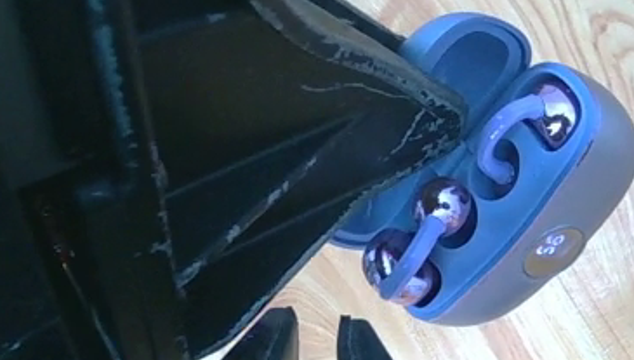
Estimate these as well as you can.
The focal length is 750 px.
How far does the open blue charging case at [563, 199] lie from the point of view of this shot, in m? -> 0.146 m.
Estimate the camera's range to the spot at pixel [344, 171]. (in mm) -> 137 mm.
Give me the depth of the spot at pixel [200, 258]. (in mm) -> 113 mm.
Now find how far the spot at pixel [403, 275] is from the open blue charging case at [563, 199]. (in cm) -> 3.6 cm.
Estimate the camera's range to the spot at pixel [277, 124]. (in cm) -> 11.5 cm.
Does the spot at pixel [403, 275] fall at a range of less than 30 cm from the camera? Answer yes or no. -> Yes.
